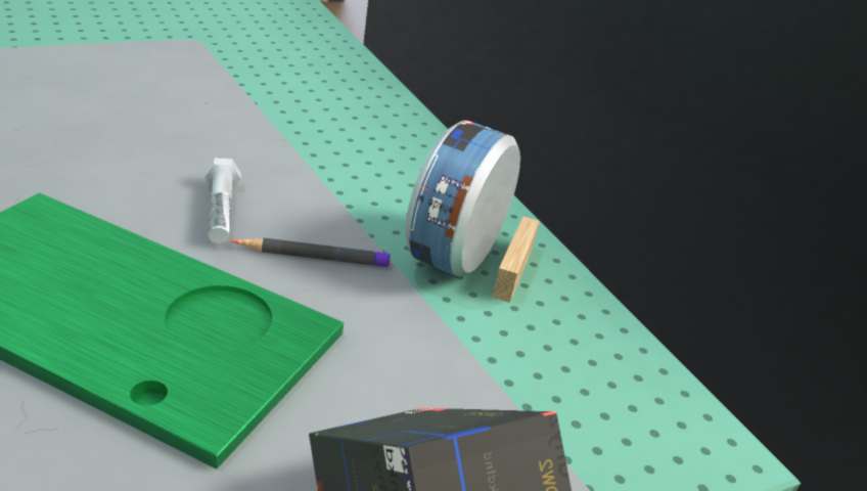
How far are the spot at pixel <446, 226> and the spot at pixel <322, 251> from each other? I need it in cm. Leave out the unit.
8

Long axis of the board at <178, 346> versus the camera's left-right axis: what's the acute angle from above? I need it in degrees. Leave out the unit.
24

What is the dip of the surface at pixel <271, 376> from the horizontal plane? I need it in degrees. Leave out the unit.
0

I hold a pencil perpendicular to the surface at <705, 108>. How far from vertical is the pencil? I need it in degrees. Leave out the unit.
90

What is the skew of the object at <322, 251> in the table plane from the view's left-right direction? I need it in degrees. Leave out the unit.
1

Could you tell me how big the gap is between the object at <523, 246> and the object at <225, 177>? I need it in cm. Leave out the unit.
15

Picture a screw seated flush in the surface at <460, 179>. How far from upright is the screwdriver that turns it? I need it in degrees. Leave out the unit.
47

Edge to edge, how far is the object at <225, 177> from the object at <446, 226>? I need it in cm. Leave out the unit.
10

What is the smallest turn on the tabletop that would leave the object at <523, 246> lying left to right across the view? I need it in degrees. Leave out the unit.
72

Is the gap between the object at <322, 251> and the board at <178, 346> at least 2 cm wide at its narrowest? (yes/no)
Yes.

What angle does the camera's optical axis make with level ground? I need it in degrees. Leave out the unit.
33

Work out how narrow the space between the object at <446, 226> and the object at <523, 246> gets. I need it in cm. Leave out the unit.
1

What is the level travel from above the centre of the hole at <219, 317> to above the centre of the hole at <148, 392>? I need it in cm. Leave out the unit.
6

